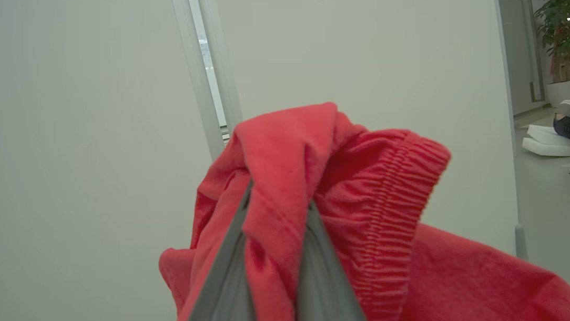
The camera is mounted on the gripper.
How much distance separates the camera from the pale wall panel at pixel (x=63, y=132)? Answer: Approximately 0.422 m.
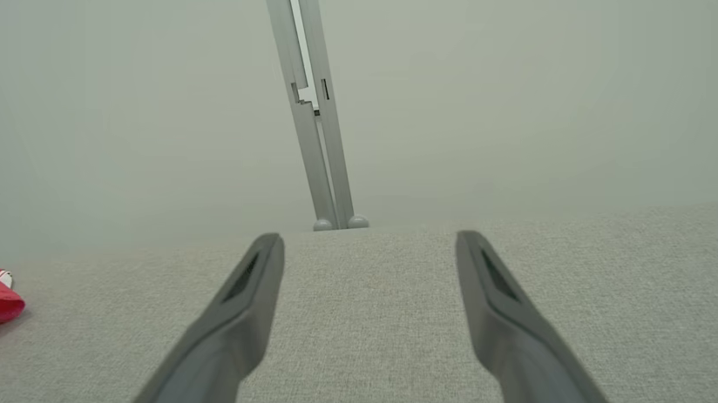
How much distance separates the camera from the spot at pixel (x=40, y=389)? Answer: Approximately 0.314 m.
